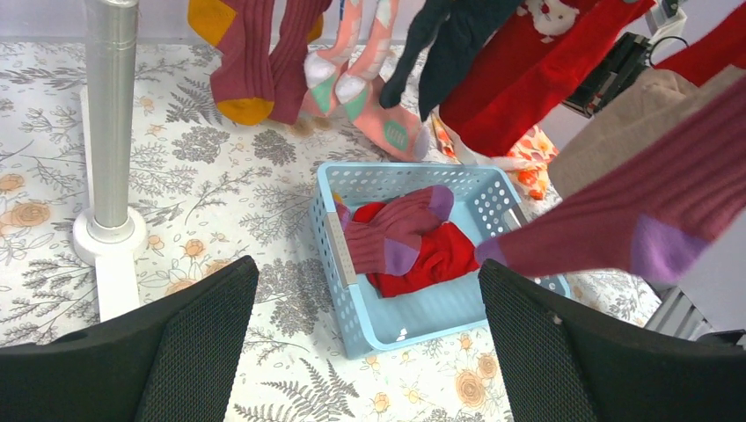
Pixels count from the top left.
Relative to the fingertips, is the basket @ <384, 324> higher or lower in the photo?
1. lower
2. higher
1.
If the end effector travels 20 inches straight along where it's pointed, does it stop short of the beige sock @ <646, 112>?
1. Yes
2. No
2.
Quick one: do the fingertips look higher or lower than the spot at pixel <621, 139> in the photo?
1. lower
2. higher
1.
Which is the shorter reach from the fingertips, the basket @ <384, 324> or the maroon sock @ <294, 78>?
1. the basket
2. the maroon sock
1.
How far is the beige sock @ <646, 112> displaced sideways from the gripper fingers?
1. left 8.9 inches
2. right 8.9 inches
2.
